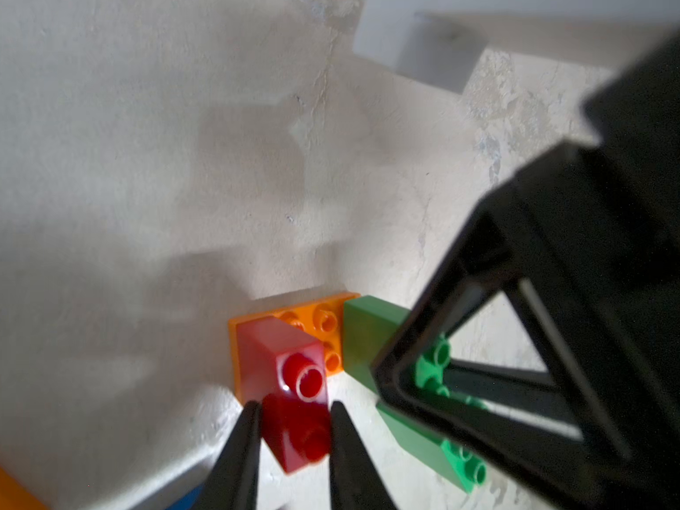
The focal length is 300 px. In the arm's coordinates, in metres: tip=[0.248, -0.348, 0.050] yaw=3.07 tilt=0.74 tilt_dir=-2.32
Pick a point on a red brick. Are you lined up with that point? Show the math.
Red brick: at (281, 359)
Where the gripper would land if lowered straight down: (297, 417)
Offset right in the image ≈ -0.010 m
Offset up in the image ≈ 0.020 m
Image right, in the arm's axes = (cos(yaw), sin(yaw)) = (cos(3.07), sin(3.07)) = (-0.997, 0.072)
Image up, in the arm's axes = (-sin(yaw), cos(yaw)) = (-0.072, -0.997)
Move = offset right × image right + offset up × image up = -0.010 × (-0.997, 0.072) + 0.020 × (-0.072, -0.997) = (0.009, -0.021) m
Target = tip + move = (0.248, -0.348) + (0.009, -0.021) = (0.257, -0.369) m
Distance to move = √(0.009² + (-0.021)²) = 0.023 m
Lined up (within 0.02 m)? 0.023 ≥ 0.02, so no
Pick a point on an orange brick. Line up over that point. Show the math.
Orange brick: at (323, 316)
Where the gripper would land if lowered straight down: (297, 417)
Offset right in the image ≈ 0.025 m
Offset up in the image ≈ 0.027 m
Image right, in the arm's axes = (cos(yaw), sin(yaw)) = (cos(3.07), sin(3.07)) = (-0.997, 0.072)
Image up, in the arm's axes = (-sin(yaw), cos(yaw)) = (-0.072, -0.997)
Move = offset right × image right + offset up × image up = 0.025 × (-0.997, 0.072) + 0.027 × (-0.072, -0.997) = (-0.027, -0.025) m
Target = tip + move = (0.248, -0.348) + (-0.027, -0.025) = (0.221, -0.373) m
Distance to move = √((-0.027)² + (-0.025)²) = 0.037 m
Lined up before the move (within 0.02 m)? 0.037 ≥ 0.02, so no
